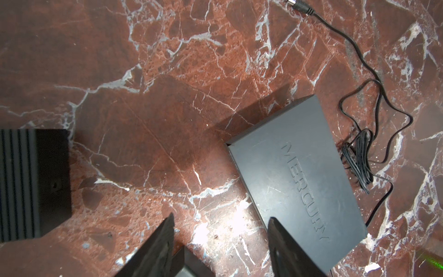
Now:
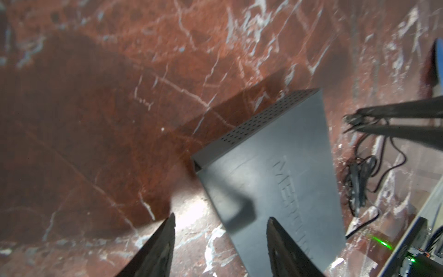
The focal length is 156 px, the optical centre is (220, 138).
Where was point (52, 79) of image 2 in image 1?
[156, 98]
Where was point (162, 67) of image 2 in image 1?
[207, 89]
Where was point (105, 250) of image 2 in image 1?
[172, 200]
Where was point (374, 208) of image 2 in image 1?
[412, 214]
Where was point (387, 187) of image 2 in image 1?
[426, 192]
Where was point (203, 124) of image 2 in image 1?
[231, 122]
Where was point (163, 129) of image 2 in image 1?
[207, 125]
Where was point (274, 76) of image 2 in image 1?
[281, 89]
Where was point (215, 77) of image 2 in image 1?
[239, 92]
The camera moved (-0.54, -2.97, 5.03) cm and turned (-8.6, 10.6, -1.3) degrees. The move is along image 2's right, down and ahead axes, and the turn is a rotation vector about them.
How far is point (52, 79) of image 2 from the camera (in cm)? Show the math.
In image 1: (156, 98)
Lens distortion: small
With the camera's turn undone = (156, 98) rotated by (8.6, -10.6, 1.3) degrees = (115, 64)
Disparity in x = 115 - 52 = 63 px
Pixels from centre = 115 - 220 = -105 px
Depth = (focal length × move right - pixels from centre × move ahead) / disparity = (156 × (-0.54) - (-105) × 5.03) / 63 = (-84.24 - (-528.15)) / 63 = 443.91 / 63 = 7.0 cm
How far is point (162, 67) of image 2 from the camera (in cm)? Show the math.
In image 1: (207, 89)
Lens distortion: small, but non-square pixels can throw off triangulation
Depth by eye ≈ 8.8 cm
